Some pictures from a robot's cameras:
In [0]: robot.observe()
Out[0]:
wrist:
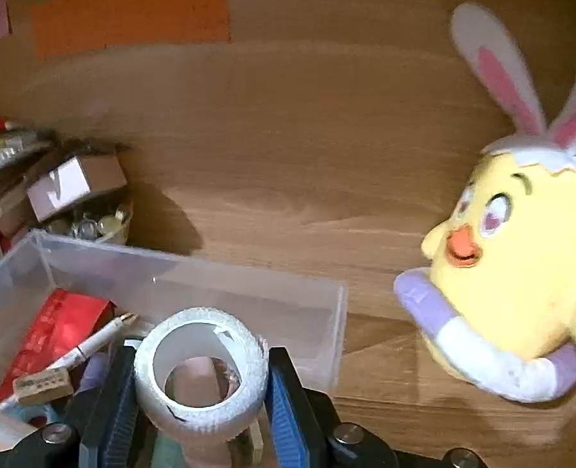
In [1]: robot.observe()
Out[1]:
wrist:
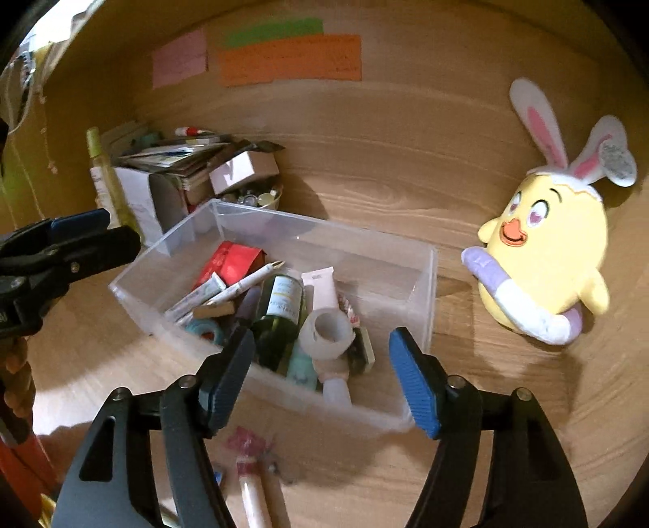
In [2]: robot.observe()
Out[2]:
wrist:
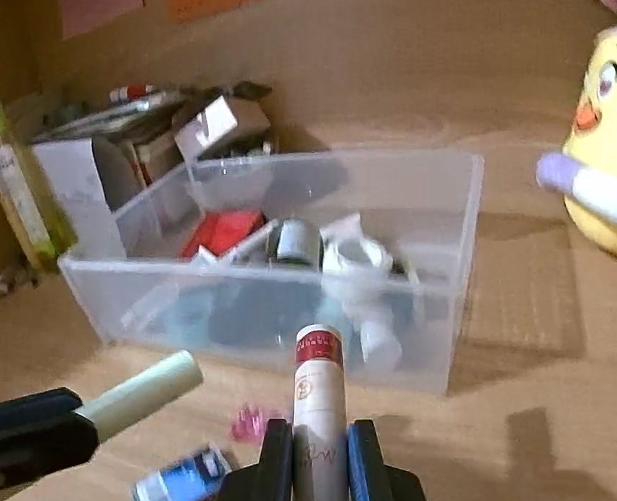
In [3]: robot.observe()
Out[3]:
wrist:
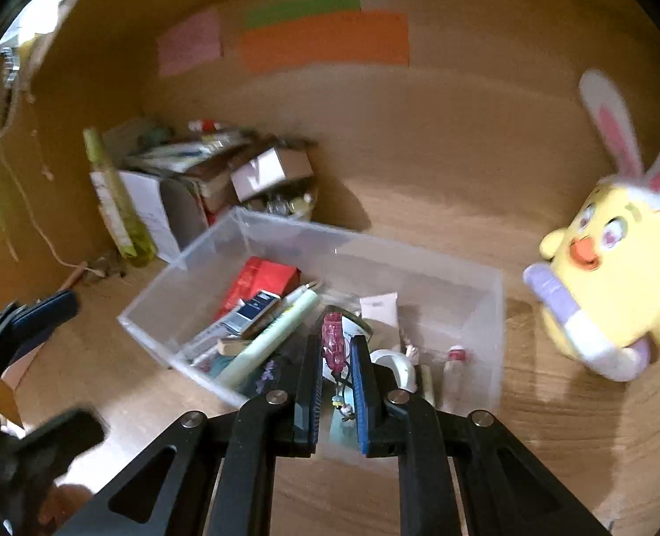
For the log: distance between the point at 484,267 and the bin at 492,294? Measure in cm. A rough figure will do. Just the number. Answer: 2
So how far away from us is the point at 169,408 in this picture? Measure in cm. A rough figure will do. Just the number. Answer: 19
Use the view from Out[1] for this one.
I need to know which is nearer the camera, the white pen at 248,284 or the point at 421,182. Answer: white pen at 248,284
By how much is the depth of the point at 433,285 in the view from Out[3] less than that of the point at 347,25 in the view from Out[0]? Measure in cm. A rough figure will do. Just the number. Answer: 6
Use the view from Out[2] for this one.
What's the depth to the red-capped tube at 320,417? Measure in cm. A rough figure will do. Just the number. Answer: 12
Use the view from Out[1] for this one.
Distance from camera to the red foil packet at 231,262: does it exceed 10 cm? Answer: Yep
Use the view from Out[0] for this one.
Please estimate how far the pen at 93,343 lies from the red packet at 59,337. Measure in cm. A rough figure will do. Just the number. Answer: 3
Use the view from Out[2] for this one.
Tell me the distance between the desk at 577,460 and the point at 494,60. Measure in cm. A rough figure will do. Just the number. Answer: 34
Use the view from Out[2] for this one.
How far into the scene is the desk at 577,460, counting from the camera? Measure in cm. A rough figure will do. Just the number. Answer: 16
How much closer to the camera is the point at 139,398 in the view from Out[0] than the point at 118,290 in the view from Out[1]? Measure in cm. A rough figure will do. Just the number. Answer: 7
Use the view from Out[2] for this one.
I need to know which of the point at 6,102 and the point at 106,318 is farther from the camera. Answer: point at 6,102
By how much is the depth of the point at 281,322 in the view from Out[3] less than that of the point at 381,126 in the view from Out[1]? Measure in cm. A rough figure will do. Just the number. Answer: 6
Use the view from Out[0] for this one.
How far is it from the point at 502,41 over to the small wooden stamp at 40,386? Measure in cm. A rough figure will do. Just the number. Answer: 41
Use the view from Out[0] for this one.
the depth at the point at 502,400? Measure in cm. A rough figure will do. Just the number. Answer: 26
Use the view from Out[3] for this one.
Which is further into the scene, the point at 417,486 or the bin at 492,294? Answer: bin at 492,294
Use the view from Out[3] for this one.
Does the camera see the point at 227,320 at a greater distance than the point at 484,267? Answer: Yep
